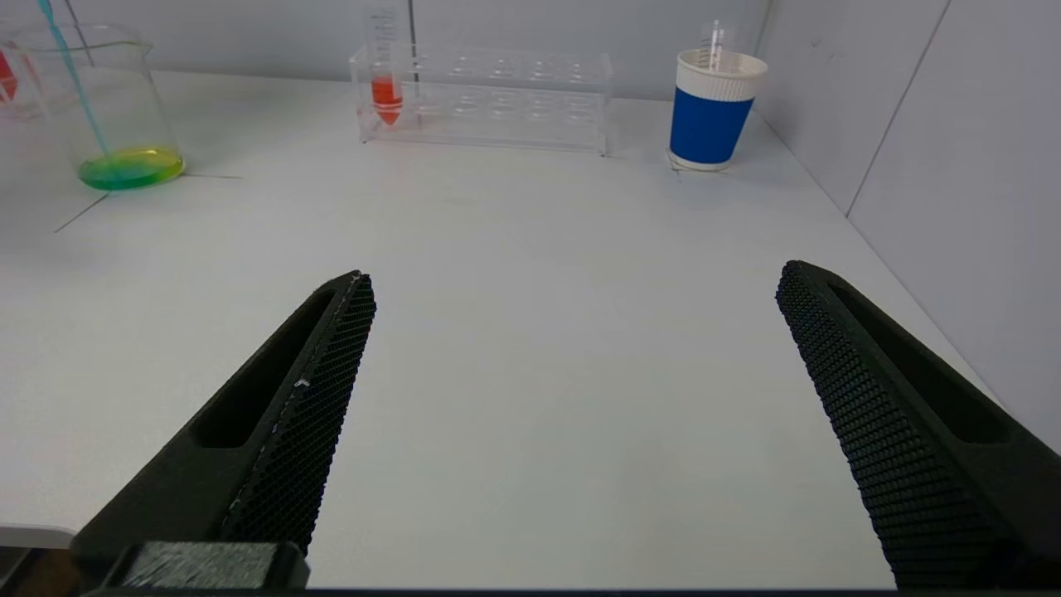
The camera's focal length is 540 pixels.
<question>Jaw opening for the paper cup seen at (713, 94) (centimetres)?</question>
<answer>Maybe 6.4 centimetres.</answer>
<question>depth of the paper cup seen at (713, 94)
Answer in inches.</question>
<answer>Close to 17.7 inches.</answer>
